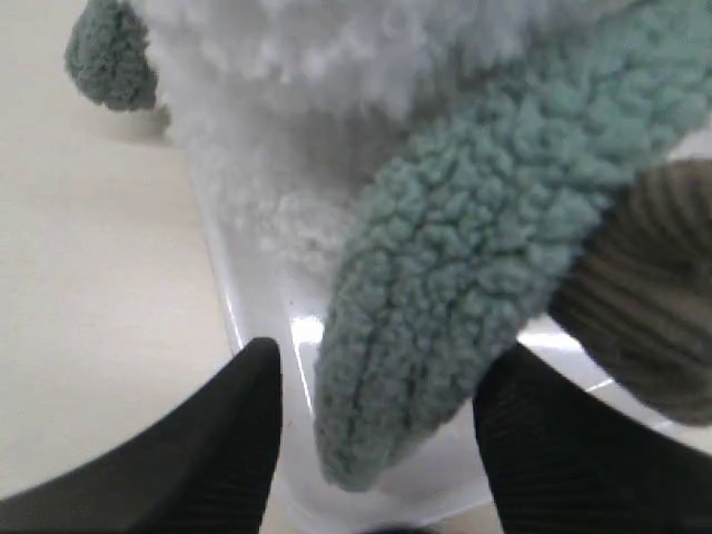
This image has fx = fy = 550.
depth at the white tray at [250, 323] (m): 0.203
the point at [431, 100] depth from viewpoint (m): 0.089
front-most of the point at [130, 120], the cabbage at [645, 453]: not in frame
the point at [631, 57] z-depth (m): 0.075
